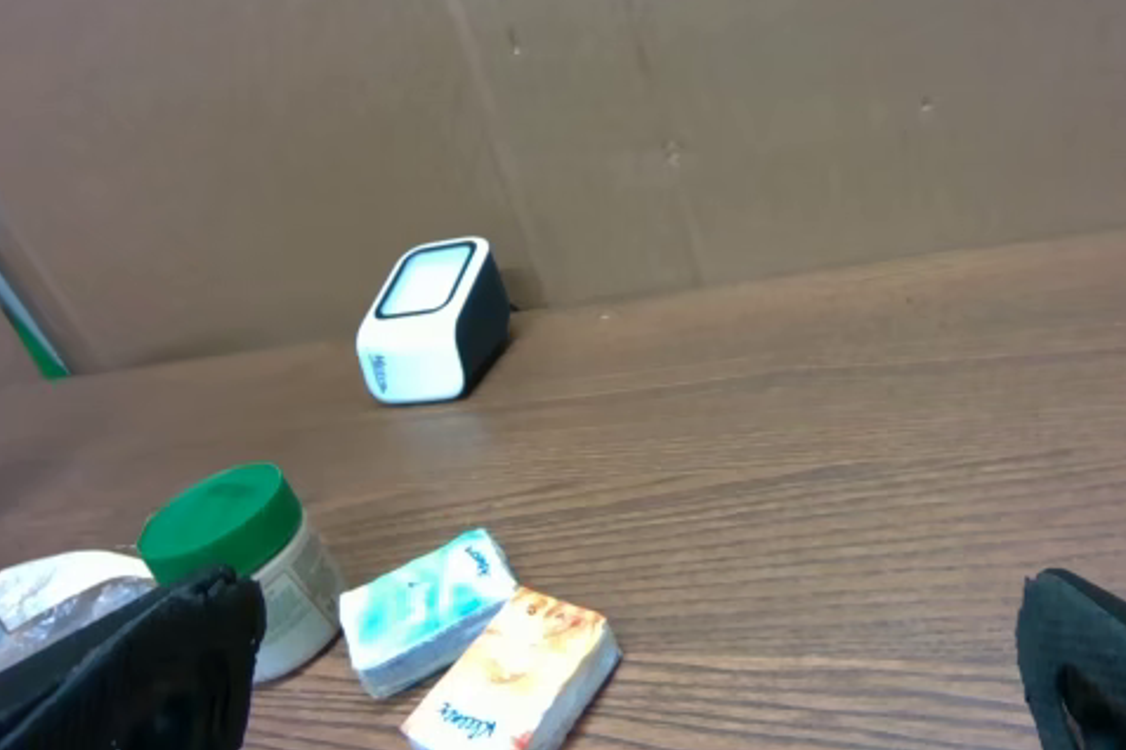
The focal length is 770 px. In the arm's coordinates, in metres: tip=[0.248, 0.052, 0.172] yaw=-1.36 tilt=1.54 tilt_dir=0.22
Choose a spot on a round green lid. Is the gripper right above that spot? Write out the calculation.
Round green lid: pixel (227, 524)
Going straight down, the gripper lands: below the image
Error right in the image ≈ -0.225 m
Error up in the image ≈ 0.193 m
Image right, in the arm's axes = (cos(yaw), sin(yaw)) = (cos(-1.36), sin(-1.36)) = (0.209, -0.978)
Image up, in the arm's axes = (-sin(yaw), cos(yaw)) = (0.978, 0.209)
Move = error right * image right + error up * image up = -0.225 * (0.209, -0.978) + 0.193 * (0.978, 0.209) = (0.142, 0.260) m
Target = tip + move = (0.248, 0.052) + (0.142, 0.260) = (0.390, 0.312) m
Length of the move = sqrt(0.142^2 + 0.260^2) = 0.296 m
Lined up (within 0.02 m)? 0.296 >= 0.02, so no
